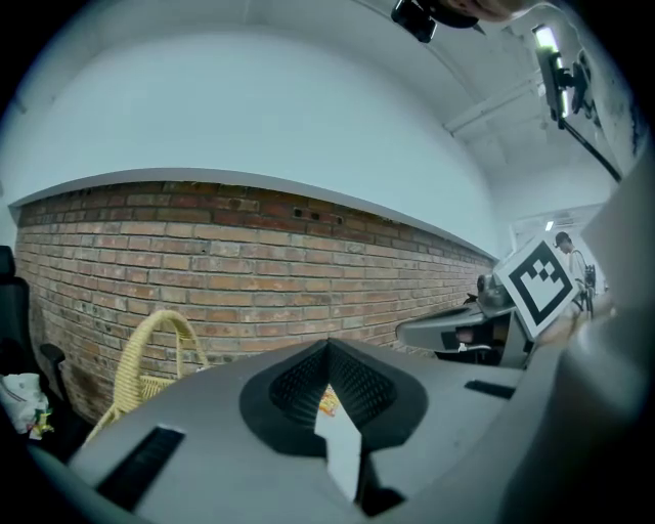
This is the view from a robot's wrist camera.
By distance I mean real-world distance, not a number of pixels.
d(point (330, 257), point (340, 232)): 125 mm
proximity winner point (393, 309) vs point (340, 232): point (340, 232)
which nearer point (325, 366) or point (330, 257): point (325, 366)
point (262, 289) depth value: 546 mm
range point (247, 285) to point (262, 289): 58 mm
